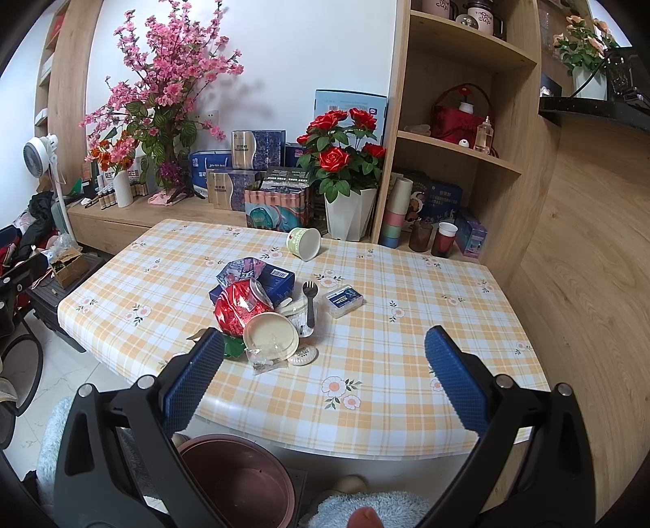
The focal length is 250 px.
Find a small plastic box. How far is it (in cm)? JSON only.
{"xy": [343, 300], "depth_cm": 50.4}
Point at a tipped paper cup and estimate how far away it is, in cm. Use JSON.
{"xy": [305, 242], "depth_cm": 63.5}
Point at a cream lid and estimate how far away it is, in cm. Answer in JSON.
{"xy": [269, 337], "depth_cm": 40.2}
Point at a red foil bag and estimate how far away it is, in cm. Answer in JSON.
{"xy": [235, 308], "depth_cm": 41.3}
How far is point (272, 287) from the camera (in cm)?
49.1
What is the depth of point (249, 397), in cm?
32.9
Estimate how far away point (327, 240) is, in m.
0.77
